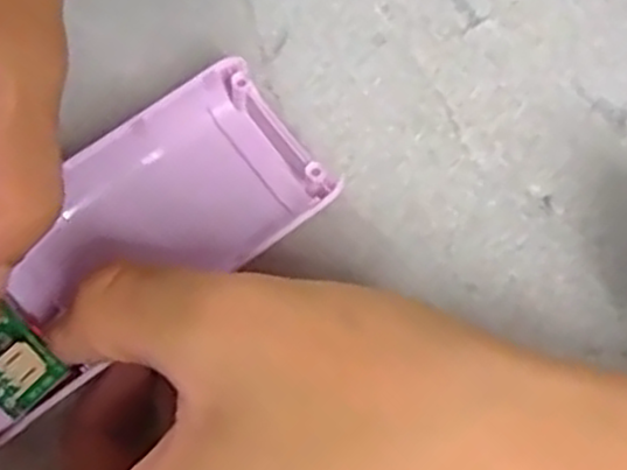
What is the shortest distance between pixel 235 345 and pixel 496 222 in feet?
0.285

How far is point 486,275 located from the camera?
0.203m

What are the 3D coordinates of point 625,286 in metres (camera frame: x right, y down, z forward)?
(0.074, 0.012, 0.199)

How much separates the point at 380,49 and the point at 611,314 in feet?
0.283

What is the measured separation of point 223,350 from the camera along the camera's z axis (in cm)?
14.4

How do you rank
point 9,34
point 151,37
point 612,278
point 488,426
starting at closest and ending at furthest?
1. point 488,426
2. point 9,34
3. point 612,278
4. point 151,37

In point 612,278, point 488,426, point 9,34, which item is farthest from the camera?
point 612,278

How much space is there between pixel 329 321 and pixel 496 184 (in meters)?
0.081

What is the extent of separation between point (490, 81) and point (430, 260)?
0.158 ft

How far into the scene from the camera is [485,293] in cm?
20.2

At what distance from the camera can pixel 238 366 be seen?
0.466 ft

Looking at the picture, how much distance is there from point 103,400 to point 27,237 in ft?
0.140

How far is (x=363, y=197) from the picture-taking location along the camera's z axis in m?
0.210

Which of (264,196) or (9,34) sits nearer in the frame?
(9,34)

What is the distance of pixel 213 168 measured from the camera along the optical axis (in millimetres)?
207

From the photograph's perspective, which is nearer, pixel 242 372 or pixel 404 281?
pixel 242 372

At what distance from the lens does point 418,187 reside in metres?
0.209

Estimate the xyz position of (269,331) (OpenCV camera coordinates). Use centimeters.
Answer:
(-0.7, 1.6, 14.4)

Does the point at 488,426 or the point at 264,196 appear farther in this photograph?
the point at 264,196

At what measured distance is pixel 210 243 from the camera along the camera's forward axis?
0.203 meters

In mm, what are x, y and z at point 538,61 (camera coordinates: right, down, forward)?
(57, -44, 214)

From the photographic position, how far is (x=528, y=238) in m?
0.204

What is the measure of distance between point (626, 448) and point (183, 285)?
0.080m
